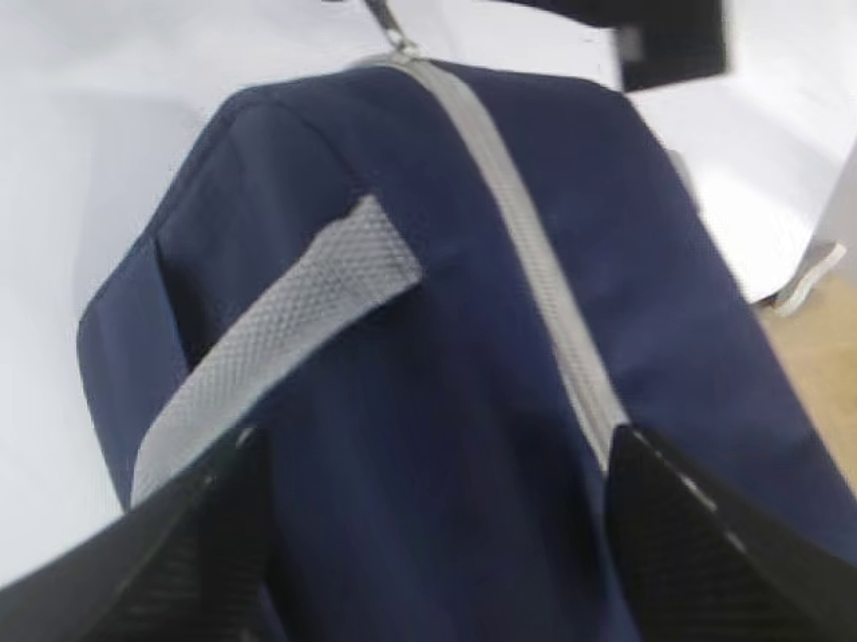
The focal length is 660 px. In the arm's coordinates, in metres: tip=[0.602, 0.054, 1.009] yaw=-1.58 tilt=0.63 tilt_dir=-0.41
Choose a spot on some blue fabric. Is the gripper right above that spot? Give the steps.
Blue fabric: pixel (441, 401)
Spot straight below the gripper: (443, 493)
Offset right in the image ≈ -0.002 m
Offset up in the image ≈ 0.016 m
Image right, in the arm's axes = (cos(yaw), sin(yaw)) = (cos(-1.58), sin(-1.58)) = (-0.009, -1.000)
Image up, in the arm's axes = (-sin(yaw), cos(yaw)) = (1.000, -0.009)
Move = offset right × image right + offset up × image up = -0.002 × (-0.009, -1.000) + 0.016 × (1.000, -0.009) = (0.016, 0.002) m
New position = tip + move = (0.602, 0.054) + (0.016, 0.002) = (0.618, 0.056) m
Distance to move = √(0.016² + 0.002²) = 0.016 m
Lined up (within 0.02 m)? 0.016 < 0.02, so yes
